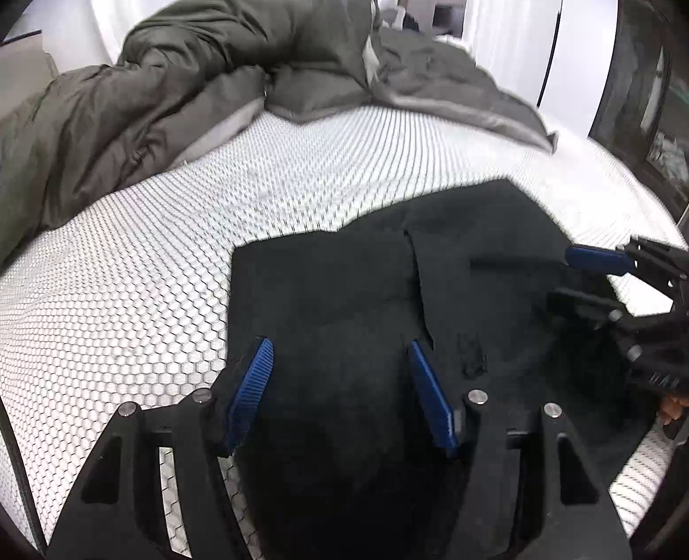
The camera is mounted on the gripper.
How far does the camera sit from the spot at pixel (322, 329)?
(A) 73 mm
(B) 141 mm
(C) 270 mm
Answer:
B
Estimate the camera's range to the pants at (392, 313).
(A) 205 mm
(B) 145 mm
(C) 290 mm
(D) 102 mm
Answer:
B
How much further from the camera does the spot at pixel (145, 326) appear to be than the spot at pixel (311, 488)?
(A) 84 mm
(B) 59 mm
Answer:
A
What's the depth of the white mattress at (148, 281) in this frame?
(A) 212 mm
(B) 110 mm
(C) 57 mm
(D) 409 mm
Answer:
A
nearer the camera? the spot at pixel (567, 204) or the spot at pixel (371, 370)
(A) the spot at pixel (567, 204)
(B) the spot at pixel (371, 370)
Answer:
B
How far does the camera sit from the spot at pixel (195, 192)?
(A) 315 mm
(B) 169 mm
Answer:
A
